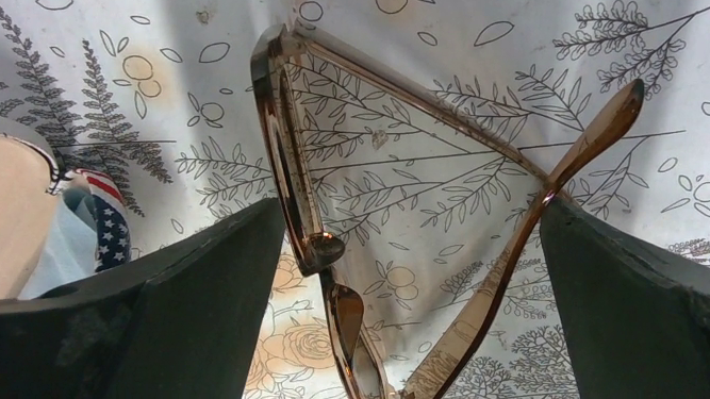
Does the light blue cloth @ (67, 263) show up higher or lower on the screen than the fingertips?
lower
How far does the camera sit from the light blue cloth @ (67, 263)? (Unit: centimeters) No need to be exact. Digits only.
14
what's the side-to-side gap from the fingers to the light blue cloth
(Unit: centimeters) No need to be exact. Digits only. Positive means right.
-11
